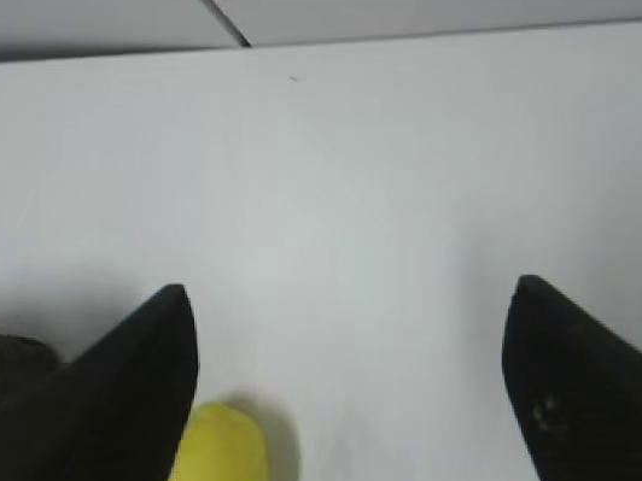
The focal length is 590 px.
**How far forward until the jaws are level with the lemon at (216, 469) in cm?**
11.2 cm

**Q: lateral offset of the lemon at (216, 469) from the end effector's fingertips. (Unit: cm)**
left by 6.4 cm

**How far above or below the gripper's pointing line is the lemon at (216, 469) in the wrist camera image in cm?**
down by 16.2 cm

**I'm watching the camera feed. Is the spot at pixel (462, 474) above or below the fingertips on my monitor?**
below

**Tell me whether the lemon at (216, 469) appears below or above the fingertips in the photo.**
below

